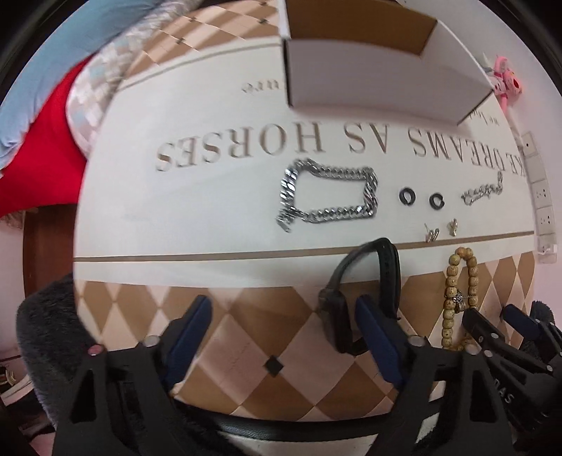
Point 446,189 — depth (centimetres)? Number only. Answer: 14.2
Estimate how far from the lens point 247,160 is. [centimetres] Number only. Answer: 15.4
Which is the more distant of point 364,216 and point 190,88? Answer: point 190,88
Please verify whether the lens is less than 30 cm from point 115,134. Write 1 for yes and 0 for no. Answer: 1
Tell me the distance from the viewpoint to point 430,361. [centimetres] Number only. Answer: 5.7
Straight-line distance, point 446,189 to point 247,160 (centimetres)? Number only. Answer: 16.8
What's the depth of point 174,174 in this frame (centimetres)? Number only. Answer: 15.7
